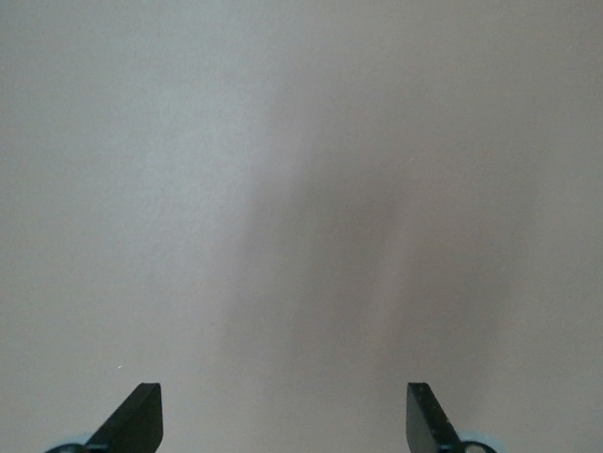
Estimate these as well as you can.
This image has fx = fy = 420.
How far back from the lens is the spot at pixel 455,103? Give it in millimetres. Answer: 411 millimetres
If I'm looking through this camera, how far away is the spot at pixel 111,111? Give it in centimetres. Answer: 37.7 centimetres
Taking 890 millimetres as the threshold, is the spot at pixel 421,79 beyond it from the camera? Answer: no
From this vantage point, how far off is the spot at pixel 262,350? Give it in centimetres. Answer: 41.9 centimetres
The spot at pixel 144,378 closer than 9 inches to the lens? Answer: no
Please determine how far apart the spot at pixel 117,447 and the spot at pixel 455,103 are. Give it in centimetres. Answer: 40.3 centimetres
